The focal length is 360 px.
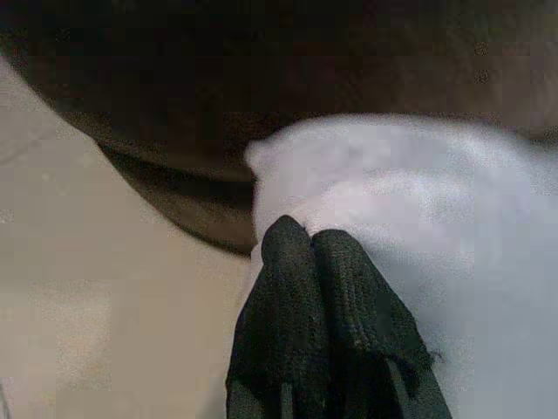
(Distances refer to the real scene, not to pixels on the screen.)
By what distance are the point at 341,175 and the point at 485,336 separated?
0.07 metres

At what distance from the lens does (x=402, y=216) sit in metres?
0.10

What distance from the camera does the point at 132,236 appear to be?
500 millimetres

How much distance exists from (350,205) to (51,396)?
45.8cm

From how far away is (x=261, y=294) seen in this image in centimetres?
6.7

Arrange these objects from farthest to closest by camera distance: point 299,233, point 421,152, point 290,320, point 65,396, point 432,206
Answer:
point 65,396
point 421,152
point 432,206
point 299,233
point 290,320

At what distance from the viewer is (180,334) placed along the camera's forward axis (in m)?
0.41

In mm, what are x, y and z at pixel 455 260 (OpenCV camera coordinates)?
(48, 13, 98)

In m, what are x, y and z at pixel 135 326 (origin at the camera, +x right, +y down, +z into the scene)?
(-0.176, 0.137, 0.428)

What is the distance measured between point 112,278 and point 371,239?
0.46 m

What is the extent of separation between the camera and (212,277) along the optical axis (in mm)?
443

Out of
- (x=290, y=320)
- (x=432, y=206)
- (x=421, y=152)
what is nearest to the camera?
(x=290, y=320)

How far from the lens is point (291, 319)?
6.1 centimetres

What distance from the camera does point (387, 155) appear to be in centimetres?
13.6

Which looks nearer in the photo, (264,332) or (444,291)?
(264,332)

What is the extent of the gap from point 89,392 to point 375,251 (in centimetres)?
43.1

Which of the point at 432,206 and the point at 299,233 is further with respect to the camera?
the point at 432,206

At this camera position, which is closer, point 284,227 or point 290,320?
point 290,320

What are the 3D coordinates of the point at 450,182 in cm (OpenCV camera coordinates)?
(5.9, -1.0, 12.5)

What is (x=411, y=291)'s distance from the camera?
92mm

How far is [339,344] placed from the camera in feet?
0.20

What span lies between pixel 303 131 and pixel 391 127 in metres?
0.04

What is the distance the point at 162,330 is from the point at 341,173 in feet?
1.20
